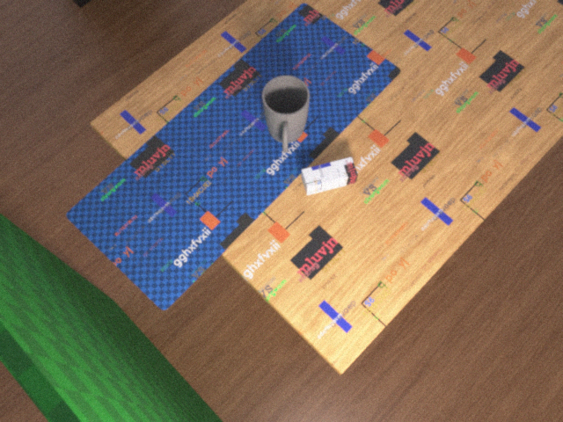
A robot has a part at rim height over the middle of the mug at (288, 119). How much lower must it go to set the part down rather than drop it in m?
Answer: 0.113 m
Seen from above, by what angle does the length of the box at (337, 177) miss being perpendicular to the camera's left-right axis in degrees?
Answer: 76°
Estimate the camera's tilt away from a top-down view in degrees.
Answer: 22°
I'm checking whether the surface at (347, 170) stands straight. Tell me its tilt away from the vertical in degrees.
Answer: 90°
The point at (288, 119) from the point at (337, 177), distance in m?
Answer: 0.141 m
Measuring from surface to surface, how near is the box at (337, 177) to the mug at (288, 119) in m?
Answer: 0.043 m
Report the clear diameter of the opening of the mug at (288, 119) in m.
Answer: 0.080 m
